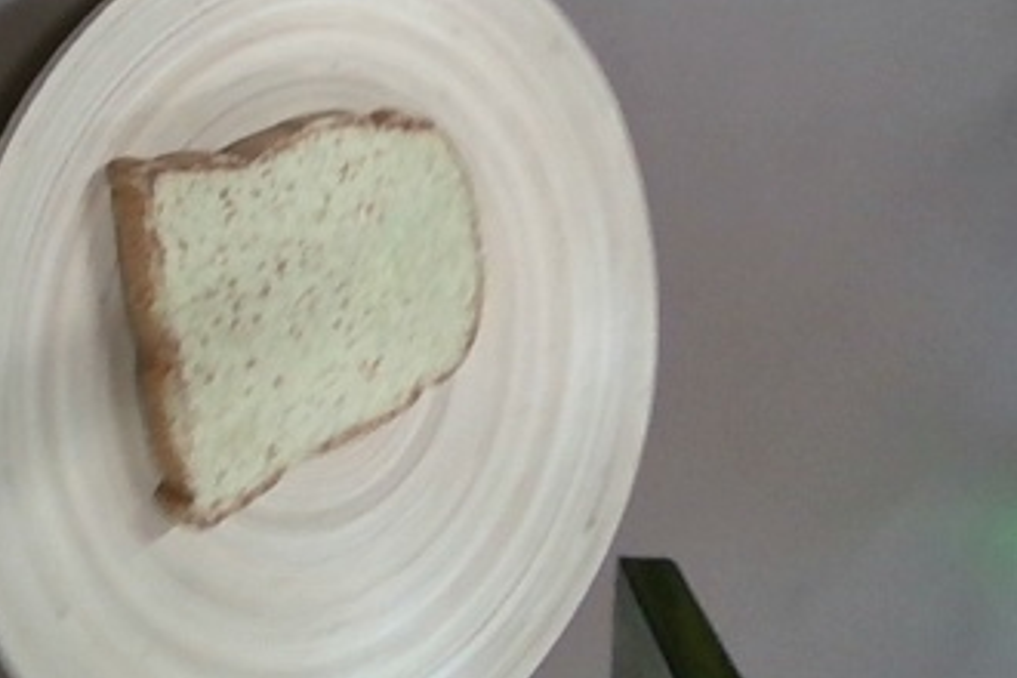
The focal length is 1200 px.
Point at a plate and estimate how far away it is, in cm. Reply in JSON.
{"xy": [263, 10], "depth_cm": 38.4}
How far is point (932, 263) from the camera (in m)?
0.78
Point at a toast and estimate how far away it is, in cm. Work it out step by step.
Location: (303, 303)
Endpoints: (277, 127), (334, 448)
Size in the image = √((334 − 277)² + (448 − 127)²) = 326 px
Real size ≈ 11.2 cm
Distance from the camera = focal length × real size ÷ size in the image = 1200 × 11.2 ÷ 326 = 41.2 cm
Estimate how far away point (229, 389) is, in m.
0.38
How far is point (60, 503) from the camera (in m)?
0.35
